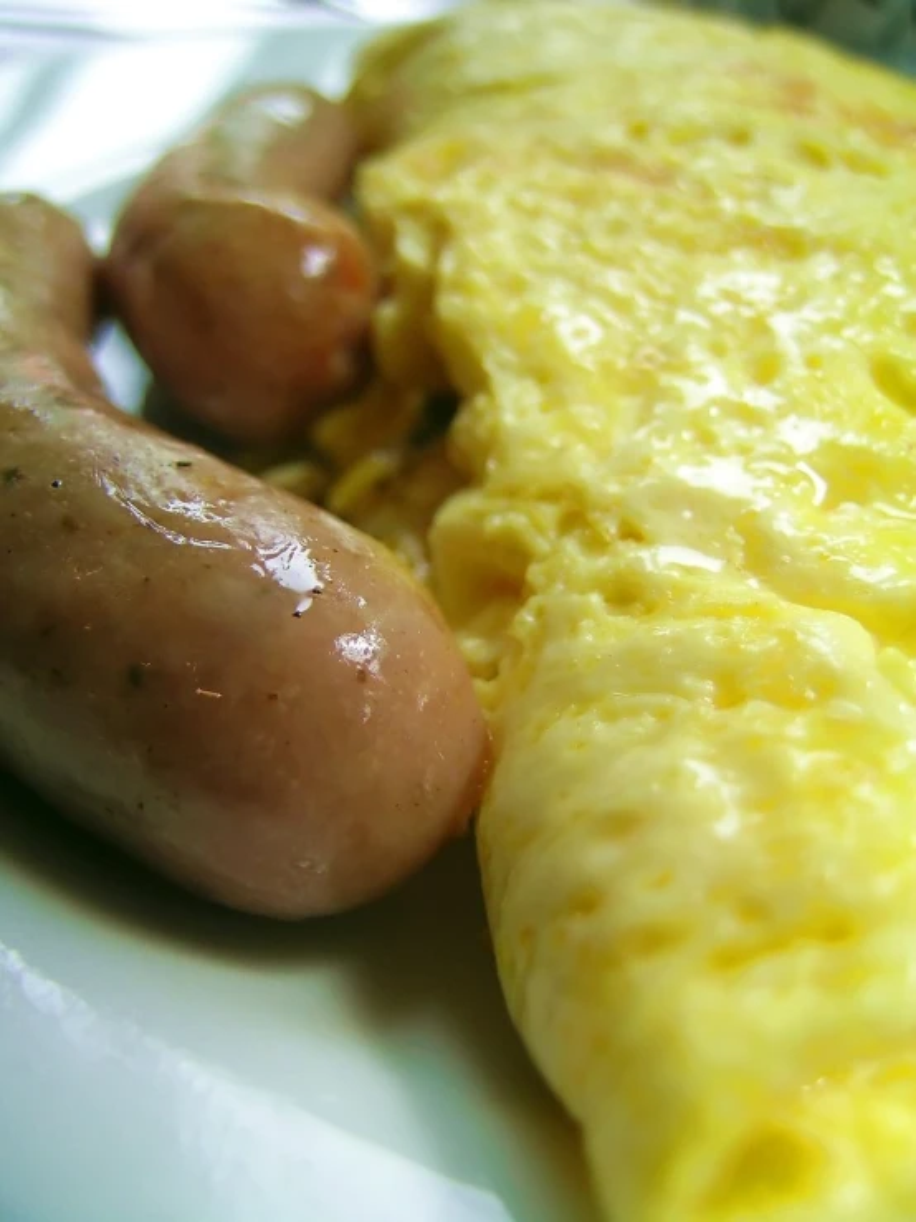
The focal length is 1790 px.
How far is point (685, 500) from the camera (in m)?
0.177
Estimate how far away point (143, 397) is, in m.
0.229
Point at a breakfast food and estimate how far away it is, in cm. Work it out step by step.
Pixel: (248, 267)
Edge pixels: (235, 439), (262, 88)
Size in pixels = sqrt((262 - 235)^2 + (439 - 88)^2) = 352 px
True size: about 4.2 cm
Depth = focal length * true size / size in pixels = 1790 * 4.2 / 352 = 21.4 cm
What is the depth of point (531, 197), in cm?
21.5
